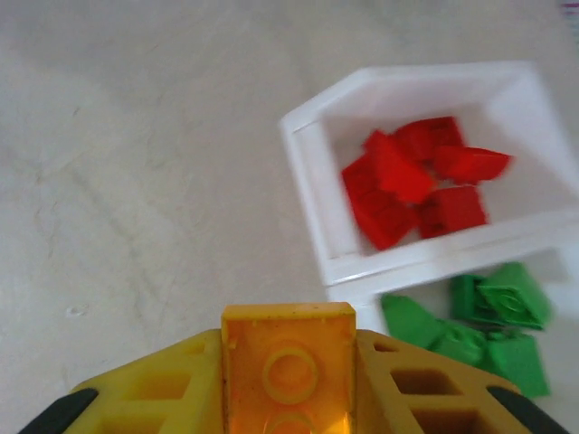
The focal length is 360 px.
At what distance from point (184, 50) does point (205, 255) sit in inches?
6.52

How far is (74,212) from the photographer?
22.7 centimetres

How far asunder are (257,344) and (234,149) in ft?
0.671

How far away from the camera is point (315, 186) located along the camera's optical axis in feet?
0.737

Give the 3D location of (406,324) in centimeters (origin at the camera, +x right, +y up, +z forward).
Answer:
(7.8, -6.9, 22.9)

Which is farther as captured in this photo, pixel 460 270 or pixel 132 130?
pixel 132 130

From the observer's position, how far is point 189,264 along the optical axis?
0.235 m

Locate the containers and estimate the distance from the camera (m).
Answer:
(312, 181), 0.224 m

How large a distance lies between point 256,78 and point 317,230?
14.6 centimetres

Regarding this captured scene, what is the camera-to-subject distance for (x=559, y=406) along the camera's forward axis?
24.3 centimetres

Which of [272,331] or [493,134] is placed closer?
[272,331]

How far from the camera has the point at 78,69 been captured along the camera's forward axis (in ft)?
0.834

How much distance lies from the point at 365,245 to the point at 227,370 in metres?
0.192

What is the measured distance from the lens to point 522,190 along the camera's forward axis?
254 mm

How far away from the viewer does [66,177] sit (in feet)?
0.759

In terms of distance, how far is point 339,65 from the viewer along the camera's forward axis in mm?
313

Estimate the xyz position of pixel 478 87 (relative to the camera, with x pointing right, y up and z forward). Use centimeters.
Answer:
(13.6, 9.2, 24.8)

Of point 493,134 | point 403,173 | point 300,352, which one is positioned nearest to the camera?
point 300,352
